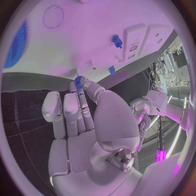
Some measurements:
camera distance the spot at pixel (x=102, y=61) minus the board at pixel (x=81, y=36) (inches):
3.2
camera distance the spot at pixel (x=125, y=70) minus the spot at pixel (x=83, y=37) (inches):
8.0
lens-to-spot at pixel (x=84, y=56) distance (inches):
4.1
the spot at pixel (x=138, y=46) distance from lens (inches):
3.9
the spot at pixel (x=95, y=70) distance from viewpoint (inches):
6.8
